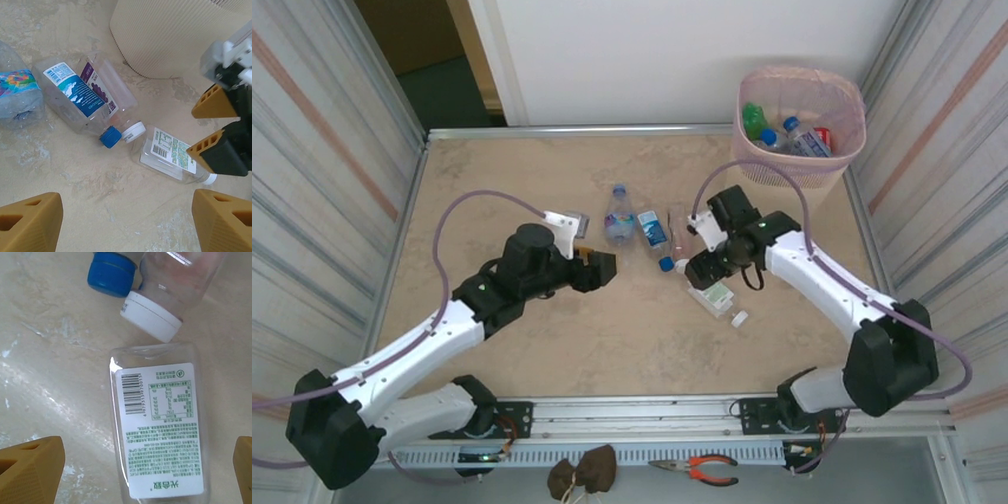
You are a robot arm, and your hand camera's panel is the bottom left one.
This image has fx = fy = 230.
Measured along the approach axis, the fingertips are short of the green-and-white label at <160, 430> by 0.049 metres.
